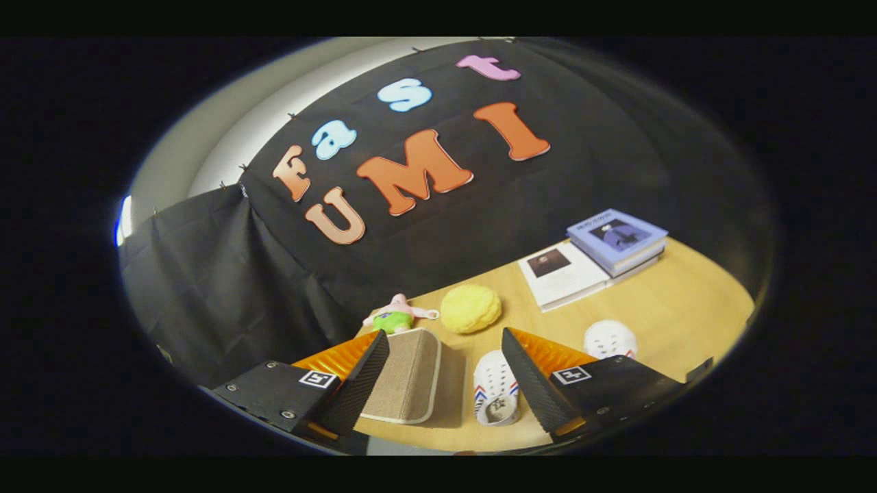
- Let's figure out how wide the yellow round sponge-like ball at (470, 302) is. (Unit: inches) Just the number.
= 5.9
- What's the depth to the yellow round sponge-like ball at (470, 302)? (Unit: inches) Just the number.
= 20.4
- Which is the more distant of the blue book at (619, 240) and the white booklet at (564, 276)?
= white booklet
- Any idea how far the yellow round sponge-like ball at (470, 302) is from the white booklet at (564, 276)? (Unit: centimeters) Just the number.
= 25.7
